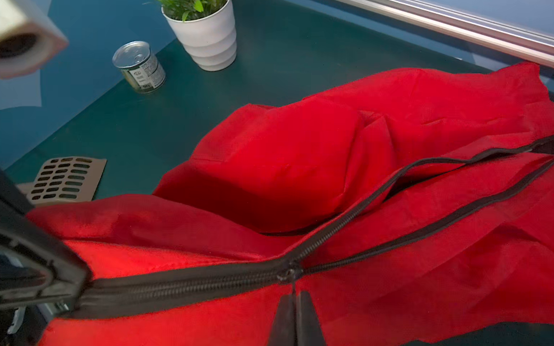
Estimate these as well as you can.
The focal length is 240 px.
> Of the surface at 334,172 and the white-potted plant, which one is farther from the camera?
white-potted plant
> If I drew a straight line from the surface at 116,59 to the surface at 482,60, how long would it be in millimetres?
718
